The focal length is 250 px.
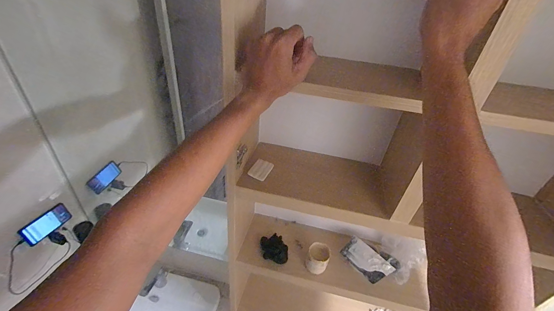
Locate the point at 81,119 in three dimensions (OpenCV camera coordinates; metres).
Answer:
(-0.864, -0.160, 1.103)

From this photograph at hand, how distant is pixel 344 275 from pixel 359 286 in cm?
4.8

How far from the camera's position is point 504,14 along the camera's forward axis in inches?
12.27

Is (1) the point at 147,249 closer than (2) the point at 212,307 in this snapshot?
Yes

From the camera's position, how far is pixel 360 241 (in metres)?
0.788

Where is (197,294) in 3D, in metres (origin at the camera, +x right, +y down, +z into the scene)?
(-0.368, 0.645, 1.159)

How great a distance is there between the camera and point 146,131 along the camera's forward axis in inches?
58.53

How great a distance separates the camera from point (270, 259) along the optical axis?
2.494ft

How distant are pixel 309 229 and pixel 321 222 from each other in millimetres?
49

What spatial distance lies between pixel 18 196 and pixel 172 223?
39.22 inches

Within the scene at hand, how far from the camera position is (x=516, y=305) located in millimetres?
197

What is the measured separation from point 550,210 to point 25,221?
1.613 metres

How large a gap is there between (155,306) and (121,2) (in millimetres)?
1387

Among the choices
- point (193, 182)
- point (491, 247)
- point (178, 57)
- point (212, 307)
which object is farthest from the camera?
point (178, 57)

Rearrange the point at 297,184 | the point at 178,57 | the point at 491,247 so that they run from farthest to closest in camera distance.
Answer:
the point at 178,57
the point at 297,184
the point at 491,247

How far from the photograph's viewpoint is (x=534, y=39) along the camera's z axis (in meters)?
0.589

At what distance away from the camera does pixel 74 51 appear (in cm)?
99.7

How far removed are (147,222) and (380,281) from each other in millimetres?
650

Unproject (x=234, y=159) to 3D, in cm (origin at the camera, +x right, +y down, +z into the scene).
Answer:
(-9.4, 0.8, 54.6)

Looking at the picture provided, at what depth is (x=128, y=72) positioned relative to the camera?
4.169ft

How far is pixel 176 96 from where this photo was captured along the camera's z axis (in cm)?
148.4

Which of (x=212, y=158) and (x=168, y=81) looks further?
(x=168, y=81)

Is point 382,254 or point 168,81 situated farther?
point 168,81
